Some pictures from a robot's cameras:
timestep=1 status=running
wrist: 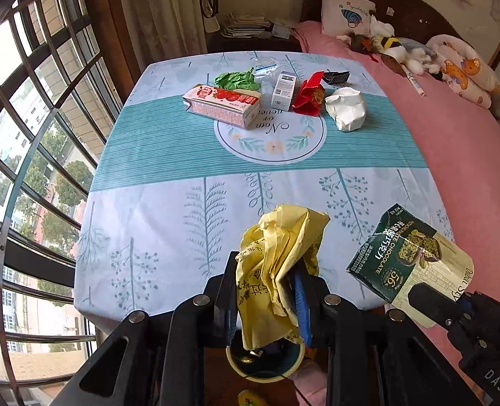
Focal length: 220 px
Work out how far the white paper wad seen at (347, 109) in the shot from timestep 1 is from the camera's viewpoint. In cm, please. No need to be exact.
35 cm
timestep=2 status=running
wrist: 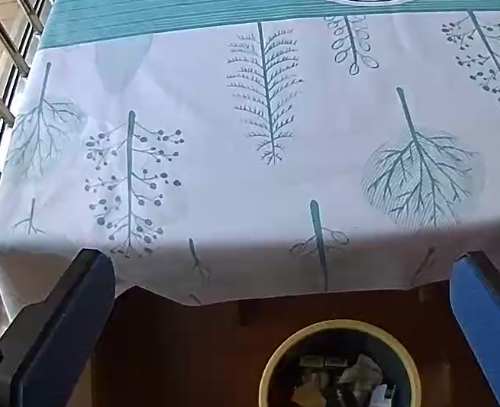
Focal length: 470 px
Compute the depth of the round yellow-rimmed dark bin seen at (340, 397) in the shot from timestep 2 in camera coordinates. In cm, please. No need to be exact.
76 cm
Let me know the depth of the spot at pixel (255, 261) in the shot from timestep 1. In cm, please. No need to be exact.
10 cm
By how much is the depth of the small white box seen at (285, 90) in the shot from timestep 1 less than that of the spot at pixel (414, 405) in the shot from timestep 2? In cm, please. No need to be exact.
27 cm
